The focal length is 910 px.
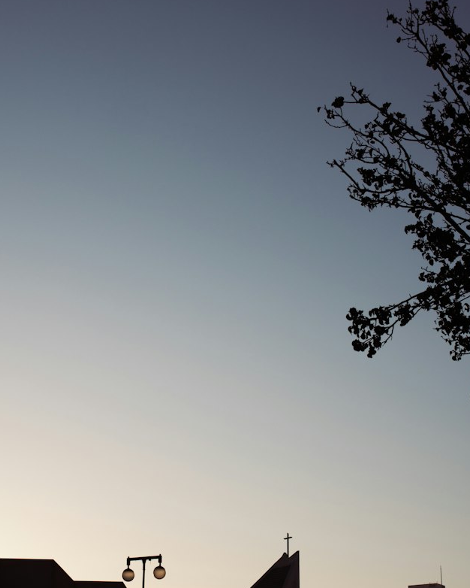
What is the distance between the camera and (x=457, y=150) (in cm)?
1275

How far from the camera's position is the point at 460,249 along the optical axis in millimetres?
12703

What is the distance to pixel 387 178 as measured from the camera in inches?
513

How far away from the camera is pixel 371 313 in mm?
12206

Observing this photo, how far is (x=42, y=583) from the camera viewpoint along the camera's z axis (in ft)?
138

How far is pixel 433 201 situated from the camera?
42.4 ft

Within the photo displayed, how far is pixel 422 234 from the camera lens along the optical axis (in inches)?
510

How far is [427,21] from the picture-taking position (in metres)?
12.9
